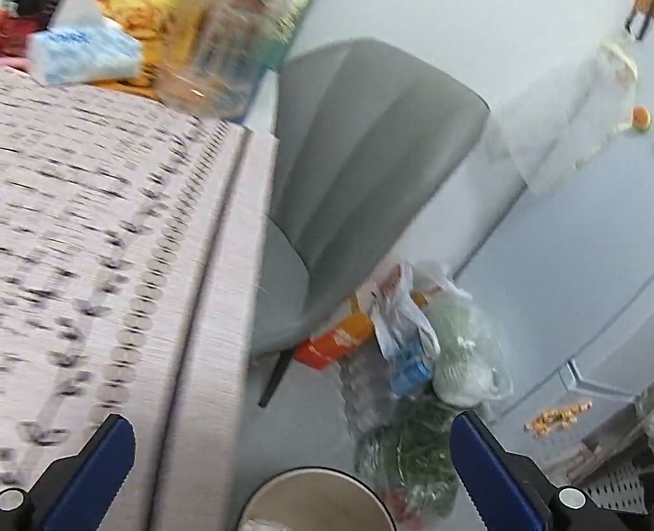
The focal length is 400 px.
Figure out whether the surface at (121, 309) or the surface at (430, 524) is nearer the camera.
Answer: the surface at (121, 309)
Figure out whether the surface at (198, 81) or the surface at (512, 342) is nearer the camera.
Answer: the surface at (198, 81)
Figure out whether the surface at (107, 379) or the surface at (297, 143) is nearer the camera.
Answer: the surface at (107, 379)
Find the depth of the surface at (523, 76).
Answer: 83.1 cm
